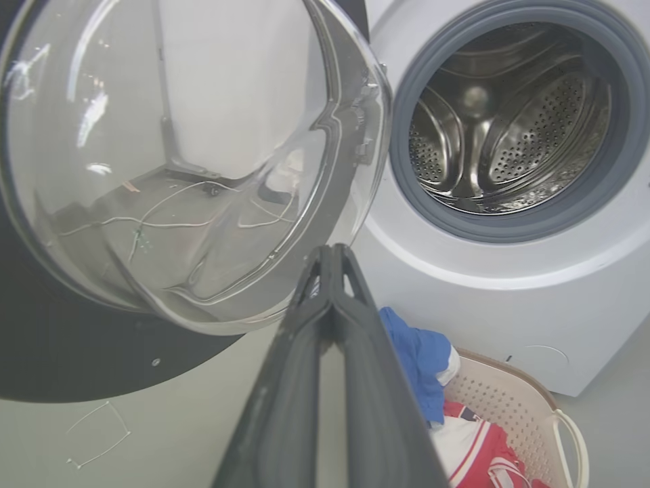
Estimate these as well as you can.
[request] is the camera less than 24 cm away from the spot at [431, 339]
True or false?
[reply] false
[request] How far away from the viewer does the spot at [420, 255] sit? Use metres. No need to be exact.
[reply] 0.58
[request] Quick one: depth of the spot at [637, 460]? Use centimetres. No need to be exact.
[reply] 56
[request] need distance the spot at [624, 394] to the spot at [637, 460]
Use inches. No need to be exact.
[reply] 6
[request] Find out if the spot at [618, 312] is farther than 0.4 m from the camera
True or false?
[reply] true
